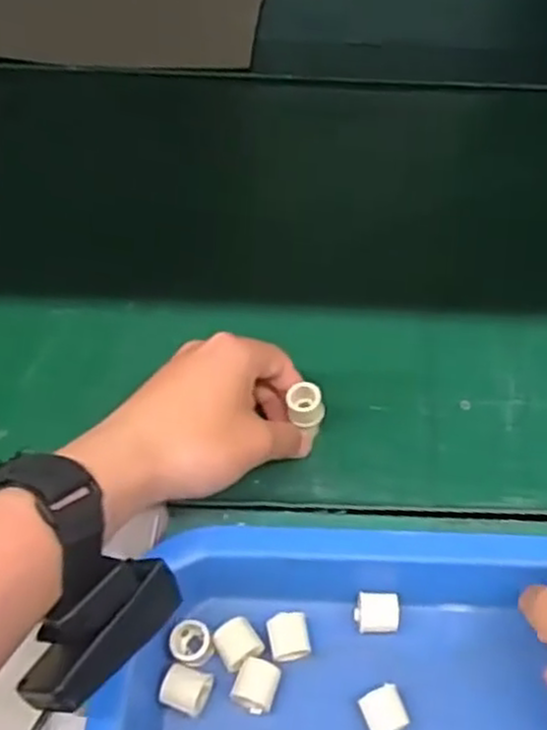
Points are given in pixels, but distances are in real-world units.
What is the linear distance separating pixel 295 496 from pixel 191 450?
9.8 centimetres

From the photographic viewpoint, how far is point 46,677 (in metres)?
0.313

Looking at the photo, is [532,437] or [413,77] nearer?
[532,437]

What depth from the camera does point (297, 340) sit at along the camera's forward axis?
1.625 feet

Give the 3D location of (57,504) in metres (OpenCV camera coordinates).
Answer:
(-0.084, 0.055, 0.300)

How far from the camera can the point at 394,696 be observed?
34.2cm

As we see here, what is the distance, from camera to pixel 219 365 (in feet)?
1.238

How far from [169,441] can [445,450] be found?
180 millimetres

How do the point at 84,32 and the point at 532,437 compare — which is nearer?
the point at 532,437

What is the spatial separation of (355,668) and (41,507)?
17.3 cm

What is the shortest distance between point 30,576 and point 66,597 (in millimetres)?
27

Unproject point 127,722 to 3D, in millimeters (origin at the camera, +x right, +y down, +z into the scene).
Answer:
(-63, 157, 332)

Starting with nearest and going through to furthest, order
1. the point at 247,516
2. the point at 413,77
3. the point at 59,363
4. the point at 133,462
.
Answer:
the point at 133,462
the point at 247,516
the point at 59,363
the point at 413,77

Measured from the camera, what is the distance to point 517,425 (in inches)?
17.53

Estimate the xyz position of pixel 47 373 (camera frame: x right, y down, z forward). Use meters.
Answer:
(-0.141, 0.005, 0.480)

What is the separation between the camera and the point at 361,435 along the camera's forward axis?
0.448m

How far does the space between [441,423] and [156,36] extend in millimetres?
459

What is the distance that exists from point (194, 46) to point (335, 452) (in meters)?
0.425

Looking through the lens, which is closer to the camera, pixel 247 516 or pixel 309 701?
pixel 309 701

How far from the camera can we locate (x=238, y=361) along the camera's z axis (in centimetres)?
38.5

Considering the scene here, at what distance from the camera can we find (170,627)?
1.213ft

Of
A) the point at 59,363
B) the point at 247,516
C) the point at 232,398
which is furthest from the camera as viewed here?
the point at 59,363

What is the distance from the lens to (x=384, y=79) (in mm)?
673
